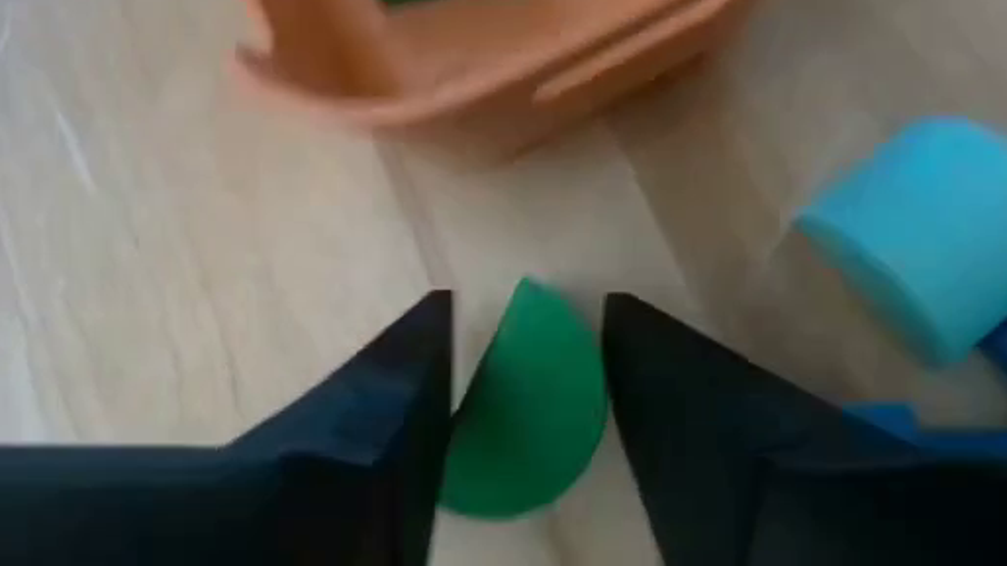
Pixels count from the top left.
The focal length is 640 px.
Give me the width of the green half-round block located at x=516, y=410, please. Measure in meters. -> About 0.022 m.
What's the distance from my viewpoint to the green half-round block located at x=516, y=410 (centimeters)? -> It's about 10.0 cm away.
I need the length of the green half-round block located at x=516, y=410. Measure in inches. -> around 1.4 in
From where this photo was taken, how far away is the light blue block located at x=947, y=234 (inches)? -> That's 4.0 in.
